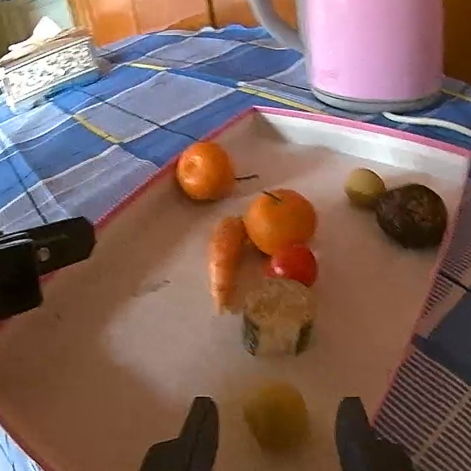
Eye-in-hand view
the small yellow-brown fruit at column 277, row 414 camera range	16.0 cm.
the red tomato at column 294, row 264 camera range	20.8 cm.
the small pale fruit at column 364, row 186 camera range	25.5 cm.
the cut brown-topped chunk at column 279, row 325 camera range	18.0 cm.
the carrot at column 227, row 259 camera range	22.5 cm.
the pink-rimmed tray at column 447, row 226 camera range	21.8 cm.
